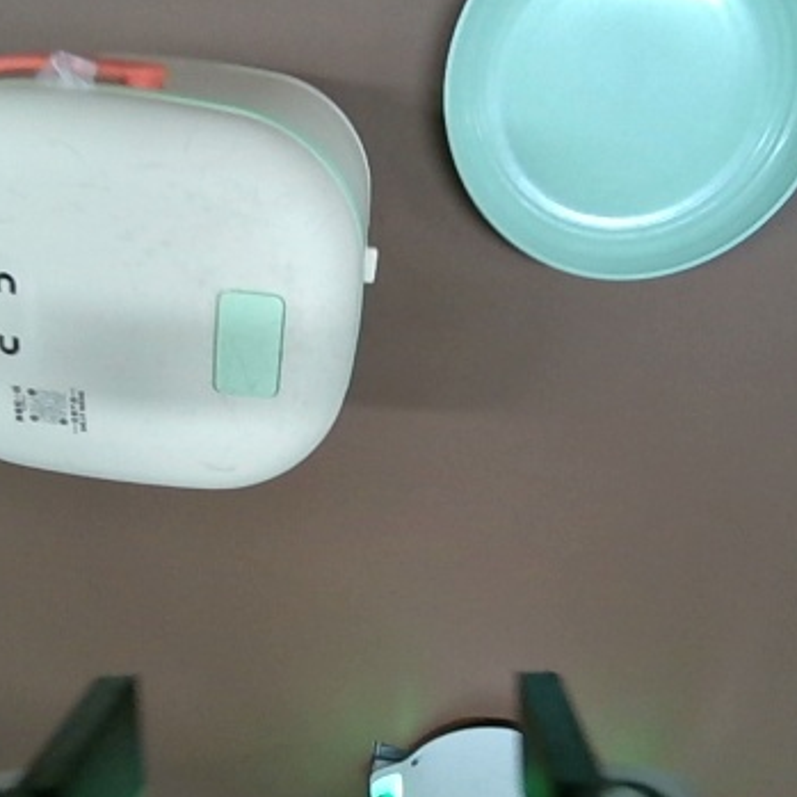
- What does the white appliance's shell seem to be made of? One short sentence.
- It seems to be made of plastic.
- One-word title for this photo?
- Kitchenware
- Say how the jaws should travel, in their own frame, to arrive at the cooker at 122,277. Give it in centimetres. Answer in JSON. Use signs: + is right and up and forward.
- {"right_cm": -9, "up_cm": 7, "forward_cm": 19}
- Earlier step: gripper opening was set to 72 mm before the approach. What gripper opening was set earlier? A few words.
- 72 mm
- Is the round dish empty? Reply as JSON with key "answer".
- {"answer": "yes"}
